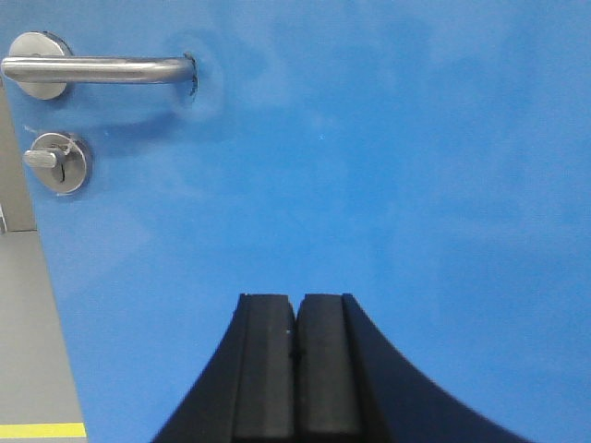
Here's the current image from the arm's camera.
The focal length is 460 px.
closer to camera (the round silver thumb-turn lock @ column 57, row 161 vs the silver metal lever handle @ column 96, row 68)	The silver metal lever handle
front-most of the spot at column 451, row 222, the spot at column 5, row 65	The spot at column 5, row 65
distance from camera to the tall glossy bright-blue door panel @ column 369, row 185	39 cm
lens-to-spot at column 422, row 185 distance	39 cm
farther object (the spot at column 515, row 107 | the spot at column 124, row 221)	The spot at column 124, row 221
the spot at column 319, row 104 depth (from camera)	37 cm
